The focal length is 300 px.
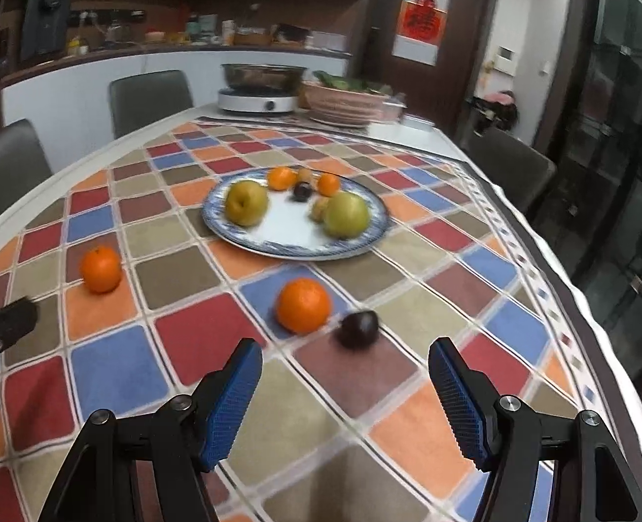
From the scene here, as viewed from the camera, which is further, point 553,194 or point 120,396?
point 553,194

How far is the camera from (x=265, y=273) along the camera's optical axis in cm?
26.1

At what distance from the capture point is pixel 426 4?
1580mm

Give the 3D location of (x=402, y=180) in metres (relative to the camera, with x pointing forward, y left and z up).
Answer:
(0.497, -0.139, 0.139)

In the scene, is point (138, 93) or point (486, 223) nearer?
point (486, 223)

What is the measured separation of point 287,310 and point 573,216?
5.661ft

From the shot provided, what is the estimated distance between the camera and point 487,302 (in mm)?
268

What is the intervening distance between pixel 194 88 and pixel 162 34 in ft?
1.423

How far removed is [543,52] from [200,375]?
2.314m

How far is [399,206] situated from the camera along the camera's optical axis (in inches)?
16.01

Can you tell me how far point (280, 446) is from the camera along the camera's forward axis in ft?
0.482

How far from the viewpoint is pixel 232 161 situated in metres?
0.465

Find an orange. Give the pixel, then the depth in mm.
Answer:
(101, 269), 199 mm

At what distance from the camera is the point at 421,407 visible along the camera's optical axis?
0.573 feet

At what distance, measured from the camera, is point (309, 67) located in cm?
165.6

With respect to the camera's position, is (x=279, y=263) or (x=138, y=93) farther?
(x=138, y=93)

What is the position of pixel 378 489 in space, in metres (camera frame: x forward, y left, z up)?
(0.130, -0.028, -0.125)

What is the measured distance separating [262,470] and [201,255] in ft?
0.642

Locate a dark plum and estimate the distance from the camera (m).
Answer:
(359,329), 0.200 m

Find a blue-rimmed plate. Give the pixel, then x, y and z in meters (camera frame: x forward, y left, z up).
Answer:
[366,242], at (0.295, -0.044, 0.019)
